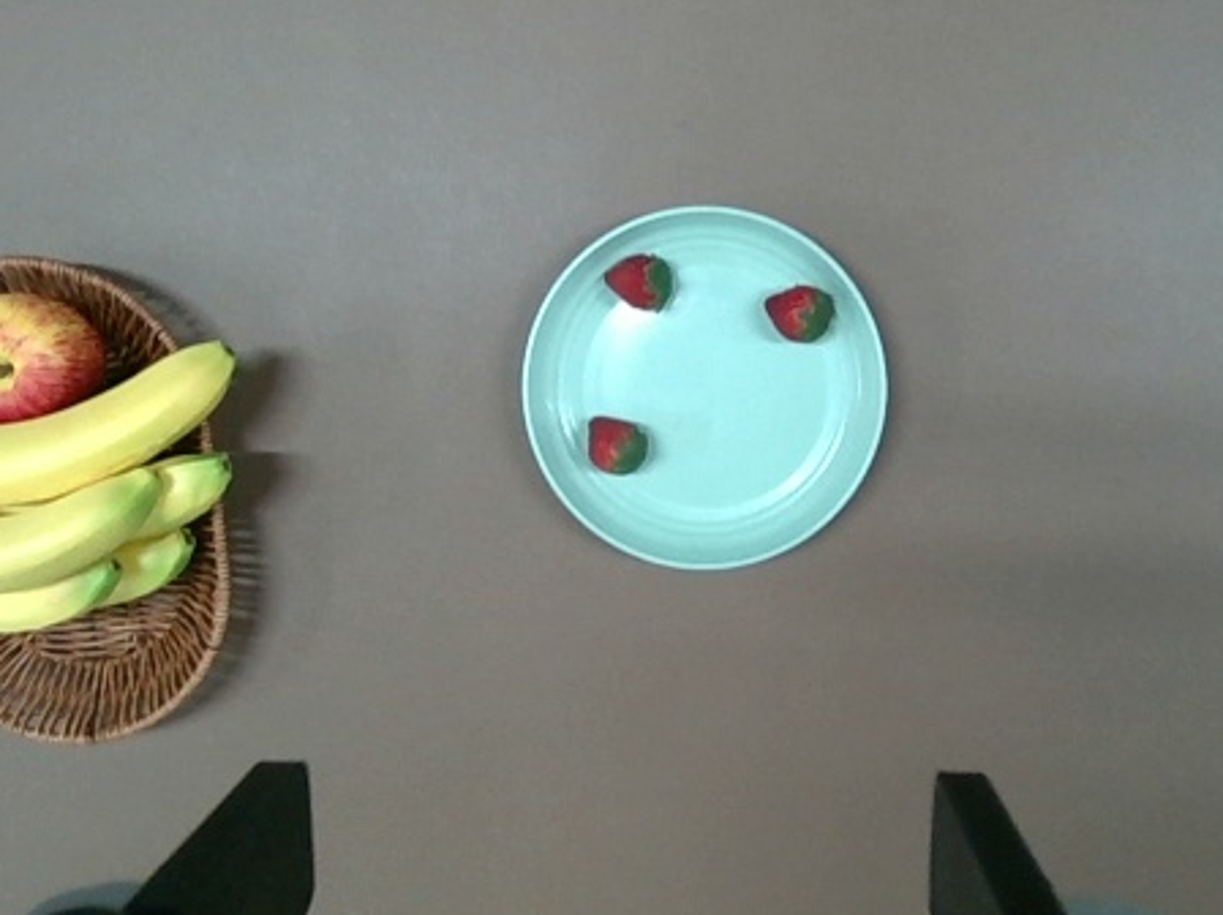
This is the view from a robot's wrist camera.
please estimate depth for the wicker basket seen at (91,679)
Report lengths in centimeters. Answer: Approximately 63.0 centimeters.
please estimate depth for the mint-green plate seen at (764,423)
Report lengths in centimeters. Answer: Approximately 59.9 centimeters.
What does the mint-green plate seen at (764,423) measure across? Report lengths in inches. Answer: Approximately 7.9 inches.
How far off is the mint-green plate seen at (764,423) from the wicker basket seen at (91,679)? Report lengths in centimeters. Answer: Approximately 43.1 centimeters.
